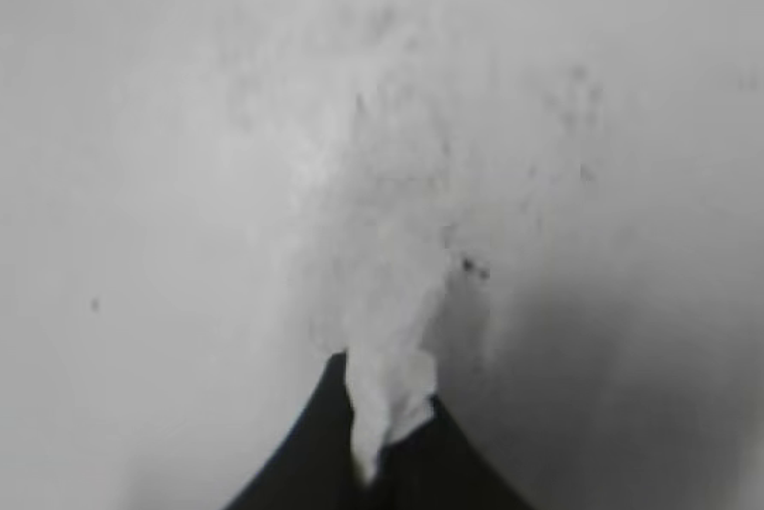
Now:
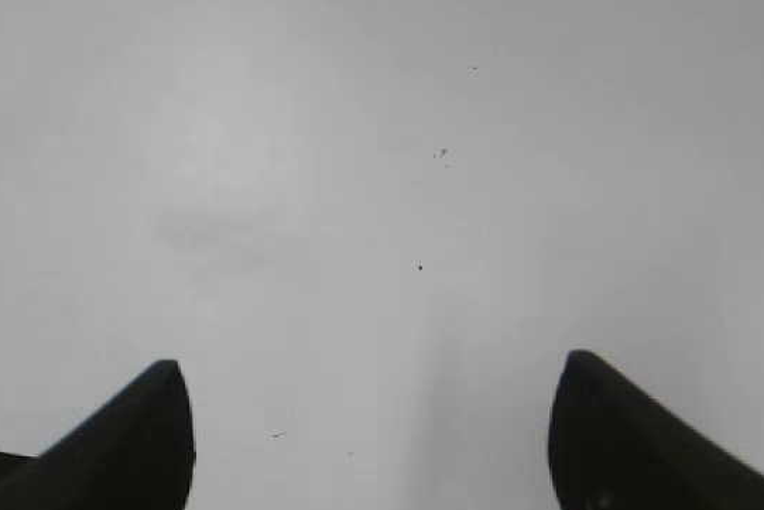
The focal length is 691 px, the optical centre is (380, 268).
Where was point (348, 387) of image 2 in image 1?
out of view
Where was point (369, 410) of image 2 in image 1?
out of view
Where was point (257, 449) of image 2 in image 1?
out of view
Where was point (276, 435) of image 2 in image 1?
out of view
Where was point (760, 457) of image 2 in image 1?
out of view
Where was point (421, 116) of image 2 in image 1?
out of view
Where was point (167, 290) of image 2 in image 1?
out of view
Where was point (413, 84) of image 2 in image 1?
out of view
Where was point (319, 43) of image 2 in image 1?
out of view
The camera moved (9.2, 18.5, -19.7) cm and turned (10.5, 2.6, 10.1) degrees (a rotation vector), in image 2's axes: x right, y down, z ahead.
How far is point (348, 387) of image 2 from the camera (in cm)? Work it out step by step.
Match in image 1: out of view, so can't triangulate
Estimated depth ≈ 30.6 cm
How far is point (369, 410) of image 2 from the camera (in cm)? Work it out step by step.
Match in image 1: out of view, so can't triangulate
Estimated depth ≈ 30.6 cm
